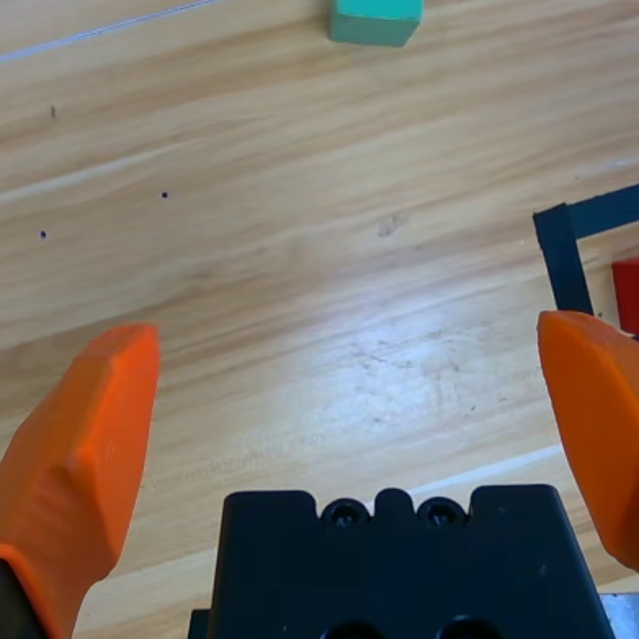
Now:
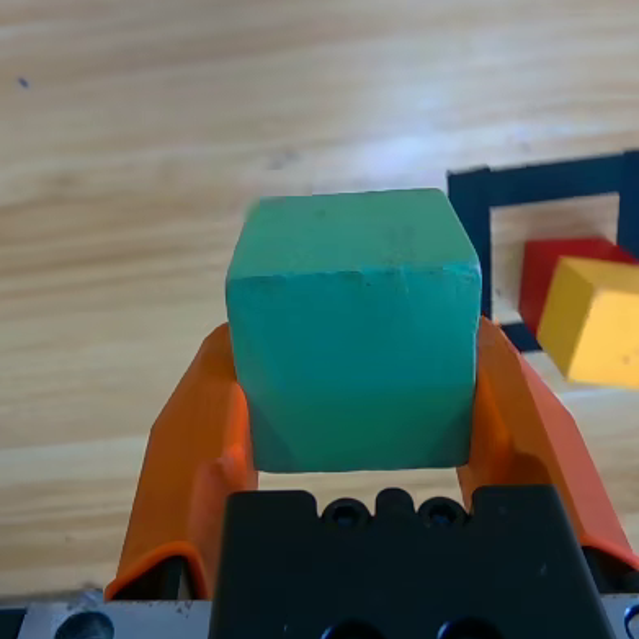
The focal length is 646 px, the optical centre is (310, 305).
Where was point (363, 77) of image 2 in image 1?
[448, 147]
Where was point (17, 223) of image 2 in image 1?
[161, 320]
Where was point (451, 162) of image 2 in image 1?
[534, 205]
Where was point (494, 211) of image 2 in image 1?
[579, 242]
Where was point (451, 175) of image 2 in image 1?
[536, 215]
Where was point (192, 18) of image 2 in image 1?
[303, 122]
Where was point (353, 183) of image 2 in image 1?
[455, 236]
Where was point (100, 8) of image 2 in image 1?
[229, 125]
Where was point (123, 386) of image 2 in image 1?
[266, 471]
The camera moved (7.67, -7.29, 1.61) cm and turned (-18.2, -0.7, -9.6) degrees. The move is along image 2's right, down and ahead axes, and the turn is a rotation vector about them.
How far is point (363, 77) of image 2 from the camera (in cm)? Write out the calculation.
In image 1: (448, 147)
Lens distortion: small
With the camera's turn undone = (448, 147) rotated by (18.2, 0.7, 9.6) degrees = (523, -66)
Parallax in x = 523 − 363 = 160 px
Pixels from centre = 523 − 310 = 213 px
Depth = (focal length × move right − pixels from centre × move ahead) ÷ parallax = (646 × 7.67 − 213 × 1.61) ÷ 160 = (4954.82 − 342.93) ÷ 160 = 4611.89 ÷ 160 = 28.8 cm
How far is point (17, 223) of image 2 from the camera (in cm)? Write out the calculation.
In image 1: (161, 320)
Lens distortion: small
With the camera's turn undone = (161, 320) rotated by (18.2, 0.7, 9.6) degrees = (179, 84)
Parallax in x = 179 − 17 = 162 px
Pixels from centre = 179 − 310 = -131 px
Depth = (focal length × move right − pixels from centre × move ahead) ÷ parallax = (646 × 7.67 − (-131) × 1.61) ÷ 162 = (4954.82 − (-210.91)) ÷ 162 = 5165.73 ÷ 162 = 31.9 cm
